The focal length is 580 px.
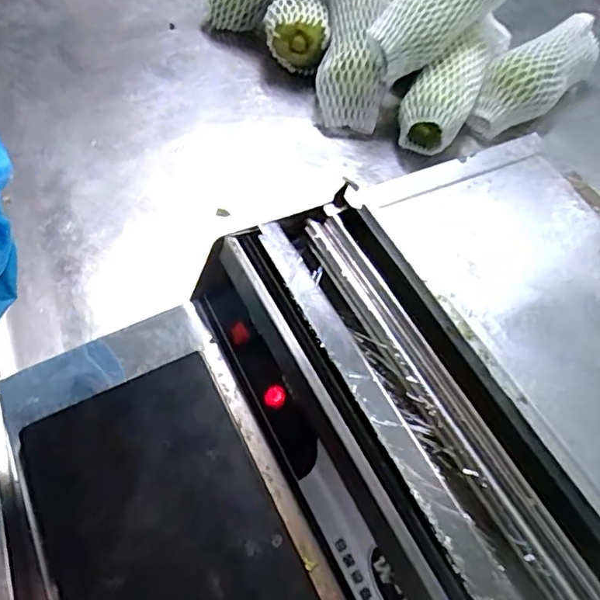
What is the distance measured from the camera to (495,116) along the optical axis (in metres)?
0.739

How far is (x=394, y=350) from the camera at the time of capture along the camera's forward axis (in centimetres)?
35.0

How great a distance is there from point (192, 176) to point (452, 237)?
1.177 feet

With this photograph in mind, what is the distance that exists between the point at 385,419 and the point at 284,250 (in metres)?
0.128

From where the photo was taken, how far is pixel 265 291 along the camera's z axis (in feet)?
1.140

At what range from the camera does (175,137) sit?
2.278 feet

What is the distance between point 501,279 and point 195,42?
2.025ft

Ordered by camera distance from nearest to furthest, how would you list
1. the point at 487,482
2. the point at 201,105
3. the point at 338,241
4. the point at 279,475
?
the point at 487,482, the point at 279,475, the point at 338,241, the point at 201,105

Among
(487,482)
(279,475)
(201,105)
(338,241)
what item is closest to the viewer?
(487,482)

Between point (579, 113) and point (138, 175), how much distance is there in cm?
58.0

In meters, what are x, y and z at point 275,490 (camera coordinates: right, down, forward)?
(-0.015, 0.115, 0.353)

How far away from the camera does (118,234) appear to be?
0.602 m

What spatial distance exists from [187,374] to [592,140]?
63.4cm

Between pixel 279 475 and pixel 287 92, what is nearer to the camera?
pixel 279 475

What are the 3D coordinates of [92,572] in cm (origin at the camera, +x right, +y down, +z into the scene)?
(-11.3, 14.9, 31.4)

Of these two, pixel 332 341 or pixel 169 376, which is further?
pixel 169 376

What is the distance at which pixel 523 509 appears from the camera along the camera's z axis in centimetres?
30.2

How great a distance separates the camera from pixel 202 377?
15.08 inches

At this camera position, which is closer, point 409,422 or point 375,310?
point 409,422

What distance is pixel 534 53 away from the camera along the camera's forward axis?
0.768 m

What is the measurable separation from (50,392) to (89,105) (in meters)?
0.449

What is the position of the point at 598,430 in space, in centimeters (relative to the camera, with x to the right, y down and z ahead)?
(16.0, 7.0, 32.6)

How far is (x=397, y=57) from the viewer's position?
697 millimetres
